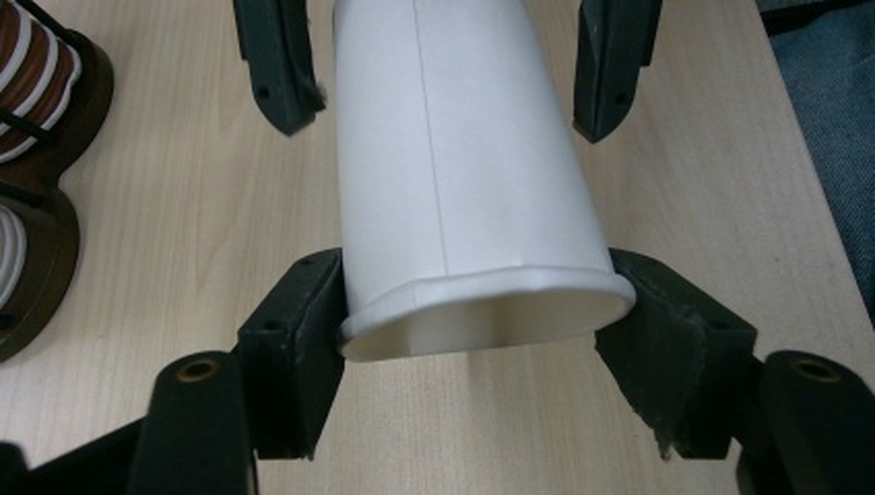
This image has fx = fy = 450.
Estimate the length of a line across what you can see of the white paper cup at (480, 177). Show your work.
Physical size: about 4.5 cm
Endpoints: (342, 180), (583, 175)
Size in the image = sqrt((583 - 342)^2 + (180 - 175)^2) = 241 px
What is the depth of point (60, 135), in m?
0.248
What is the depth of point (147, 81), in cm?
26.2
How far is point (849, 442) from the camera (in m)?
0.050
